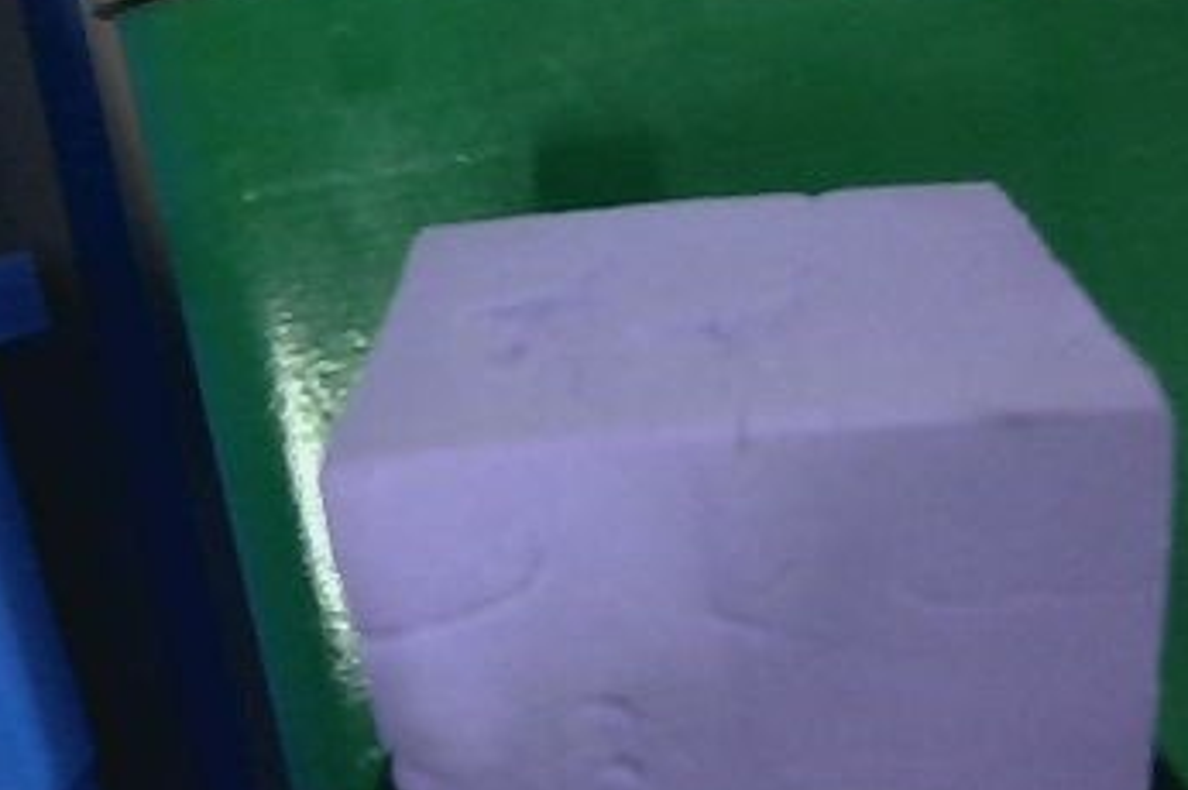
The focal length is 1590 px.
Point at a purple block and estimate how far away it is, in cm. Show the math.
Location: (753, 510)
Opposite edges: (348, 589), (1162, 589)
Size in pixels = 1162 - 348 = 814 px
Actual size ≈ 6.4 cm
Distance = focal length · actual size / size in pixels = 1590 · 6.4 / 814 = 12.5 cm
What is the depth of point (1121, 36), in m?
0.19
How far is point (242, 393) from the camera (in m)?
0.20
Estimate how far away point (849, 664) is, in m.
0.13
